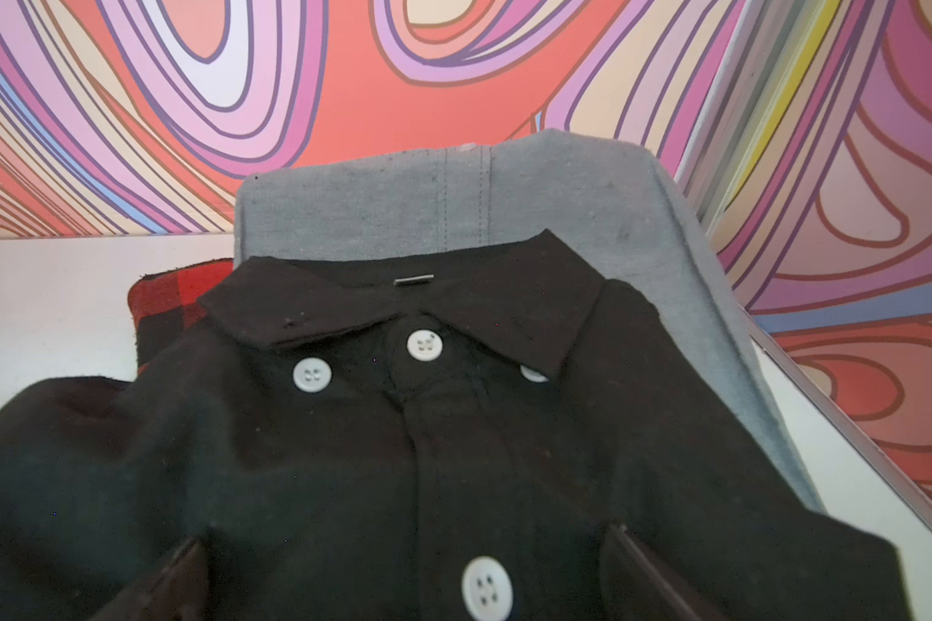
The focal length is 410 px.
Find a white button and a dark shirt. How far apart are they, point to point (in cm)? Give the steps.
White button: at (487, 588), depth ≈ 9.1 cm
Dark shirt: at (343, 493), depth ≈ 10.2 cm
Offset in the image plane ≈ 3.7 cm
Depth offset = 10.2 − 9.1 = 1.1 cm
Distance = √(offset in the image plane² + depth offset²) = √(3.7² + 1.1²) = 3.9 cm
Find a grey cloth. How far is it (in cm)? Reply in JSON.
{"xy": [426, 201], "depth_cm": 22.9}
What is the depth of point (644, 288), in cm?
21.7
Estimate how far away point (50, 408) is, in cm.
11.1
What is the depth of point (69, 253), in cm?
38.9
